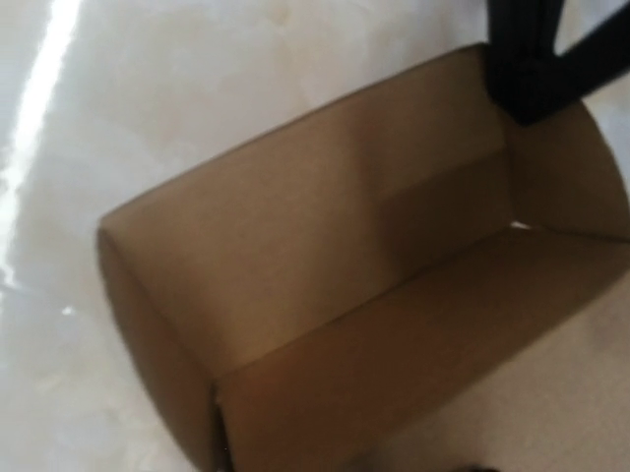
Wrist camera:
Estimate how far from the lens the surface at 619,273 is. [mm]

About 98 mm

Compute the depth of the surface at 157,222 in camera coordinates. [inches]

About 4.6 in

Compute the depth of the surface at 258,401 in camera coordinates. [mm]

About 117 mm

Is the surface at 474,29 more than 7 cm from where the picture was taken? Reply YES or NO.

YES

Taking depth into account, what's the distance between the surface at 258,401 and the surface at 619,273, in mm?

About 87 mm

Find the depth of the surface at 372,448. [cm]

About 8.6 cm

